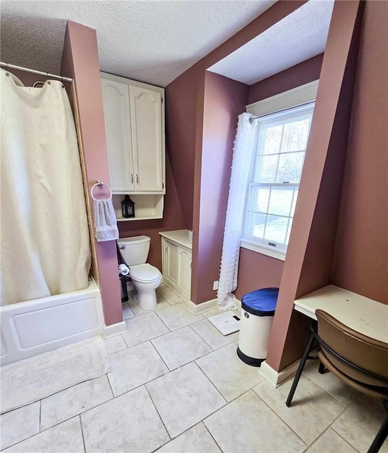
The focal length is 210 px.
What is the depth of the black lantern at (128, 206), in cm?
257.4
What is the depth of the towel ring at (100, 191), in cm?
162.9
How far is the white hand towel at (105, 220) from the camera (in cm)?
165.6
